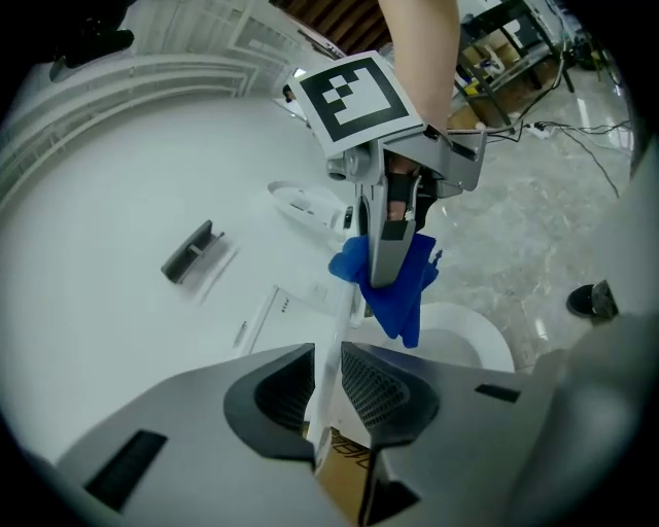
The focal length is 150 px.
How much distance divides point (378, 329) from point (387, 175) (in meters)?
0.411

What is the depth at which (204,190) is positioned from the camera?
27.76 inches

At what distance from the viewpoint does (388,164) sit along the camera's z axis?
86mm

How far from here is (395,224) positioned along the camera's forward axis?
0.361ft

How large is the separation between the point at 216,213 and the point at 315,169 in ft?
3.765

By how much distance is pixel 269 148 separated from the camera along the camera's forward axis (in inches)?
47.39

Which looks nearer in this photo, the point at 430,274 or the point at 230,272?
the point at 430,274

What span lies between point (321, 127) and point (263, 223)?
2.867ft

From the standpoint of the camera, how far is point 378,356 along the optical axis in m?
0.080

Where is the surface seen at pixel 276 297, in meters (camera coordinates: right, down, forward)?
(-0.159, 0.102, 0.464)

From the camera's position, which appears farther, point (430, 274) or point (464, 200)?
point (464, 200)

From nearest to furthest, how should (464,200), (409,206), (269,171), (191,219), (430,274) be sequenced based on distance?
1. (409,206)
2. (430,274)
3. (191,219)
4. (464,200)
5. (269,171)

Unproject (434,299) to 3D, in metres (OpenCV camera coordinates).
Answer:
(0.569, 0.183, 0.737)

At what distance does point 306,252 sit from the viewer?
0.939 metres

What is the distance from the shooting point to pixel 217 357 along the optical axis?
47.2 cm

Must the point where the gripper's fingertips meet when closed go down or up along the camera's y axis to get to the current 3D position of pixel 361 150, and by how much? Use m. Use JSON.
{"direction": "up", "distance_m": 0.123}

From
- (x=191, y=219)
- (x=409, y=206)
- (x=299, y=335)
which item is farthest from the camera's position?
(x=191, y=219)

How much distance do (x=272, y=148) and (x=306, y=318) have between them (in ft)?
5.055

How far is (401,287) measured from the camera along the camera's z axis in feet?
0.491

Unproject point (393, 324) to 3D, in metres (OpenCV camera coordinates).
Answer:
(0.071, 0.065, 0.155)

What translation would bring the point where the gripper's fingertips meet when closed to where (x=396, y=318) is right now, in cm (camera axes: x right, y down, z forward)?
(6.5, 0.4, 4.4)

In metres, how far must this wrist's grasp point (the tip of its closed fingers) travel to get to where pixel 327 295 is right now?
0.796

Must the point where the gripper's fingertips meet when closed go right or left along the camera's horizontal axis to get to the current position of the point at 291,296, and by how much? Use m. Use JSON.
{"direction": "left", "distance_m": 0.126}

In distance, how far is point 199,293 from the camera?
528 millimetres

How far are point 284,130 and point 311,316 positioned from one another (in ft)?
7.154

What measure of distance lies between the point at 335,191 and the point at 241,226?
3.398 feet

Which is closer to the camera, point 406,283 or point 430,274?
point 406,283
